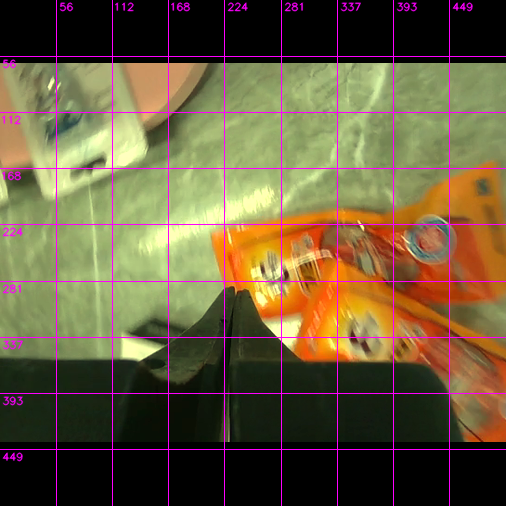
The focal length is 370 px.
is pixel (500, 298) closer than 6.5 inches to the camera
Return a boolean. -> false
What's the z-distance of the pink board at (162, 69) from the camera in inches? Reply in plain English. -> Somewhere near 9.1 inches.
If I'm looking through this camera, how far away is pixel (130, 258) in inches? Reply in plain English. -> Somewhere near 11.8 inches.
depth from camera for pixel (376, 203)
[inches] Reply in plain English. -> 9.0 inches or so.
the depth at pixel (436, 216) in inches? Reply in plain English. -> It's about 7.7 inches away.
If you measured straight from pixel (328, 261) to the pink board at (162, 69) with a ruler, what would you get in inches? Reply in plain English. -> Estimated: 6.3 inches.
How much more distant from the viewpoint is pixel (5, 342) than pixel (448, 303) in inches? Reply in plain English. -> That's about 6.4 inches.
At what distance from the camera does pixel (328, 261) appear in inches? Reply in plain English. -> It's about 8.8 inches away.
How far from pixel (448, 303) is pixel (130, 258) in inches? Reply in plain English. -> Around 9.2 inches, point to point.
